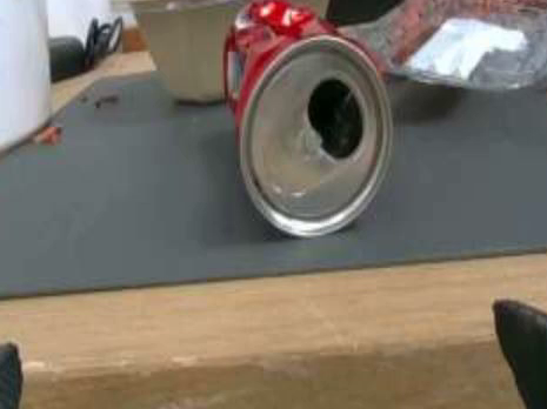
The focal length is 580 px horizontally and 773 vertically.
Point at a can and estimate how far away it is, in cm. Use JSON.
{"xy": [307, 91], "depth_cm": 19.5}
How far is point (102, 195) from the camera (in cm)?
28.5
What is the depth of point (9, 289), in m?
0.212
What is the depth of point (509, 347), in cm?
11.4
